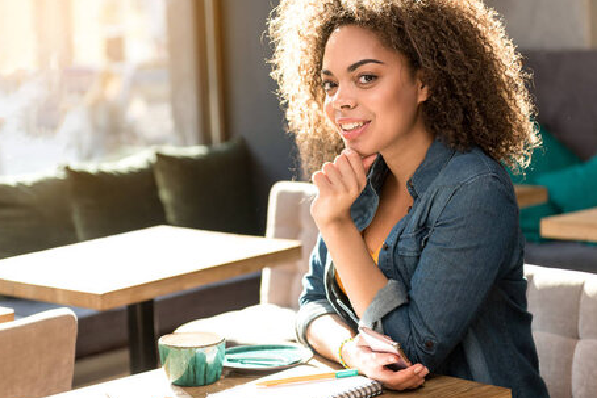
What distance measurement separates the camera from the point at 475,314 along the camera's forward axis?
69.3 inches

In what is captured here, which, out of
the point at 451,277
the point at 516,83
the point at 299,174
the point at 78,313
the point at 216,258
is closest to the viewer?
the point at 451,277

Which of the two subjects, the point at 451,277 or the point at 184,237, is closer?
the point at 451,277

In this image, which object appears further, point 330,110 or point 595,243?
point 595,243

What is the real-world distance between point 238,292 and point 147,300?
1.42m

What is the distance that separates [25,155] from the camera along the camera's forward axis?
461cm

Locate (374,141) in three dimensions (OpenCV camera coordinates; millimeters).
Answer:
(126, -97, 1918)

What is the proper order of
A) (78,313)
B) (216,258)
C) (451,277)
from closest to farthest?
1. (451,277)
2. (216,258)
3. (78,313)

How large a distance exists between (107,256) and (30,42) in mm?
1690

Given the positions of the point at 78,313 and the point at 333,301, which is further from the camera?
the point at 78,313

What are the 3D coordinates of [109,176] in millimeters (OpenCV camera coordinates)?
(-742, -88, 4489)

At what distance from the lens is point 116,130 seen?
4.91 meters

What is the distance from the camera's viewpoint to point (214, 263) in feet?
9.98

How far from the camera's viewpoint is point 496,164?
188 centimetres

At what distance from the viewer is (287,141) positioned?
4958 mm

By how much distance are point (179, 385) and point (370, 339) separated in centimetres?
29

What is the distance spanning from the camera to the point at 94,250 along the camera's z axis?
3330 mm

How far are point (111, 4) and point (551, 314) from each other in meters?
3.23

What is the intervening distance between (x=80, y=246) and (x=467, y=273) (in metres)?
1.90

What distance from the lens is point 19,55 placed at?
15.0 ft

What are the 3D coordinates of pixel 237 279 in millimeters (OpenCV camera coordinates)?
(-240, 315, 4502)

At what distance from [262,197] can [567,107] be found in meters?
1.36

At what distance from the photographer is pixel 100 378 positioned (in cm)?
424
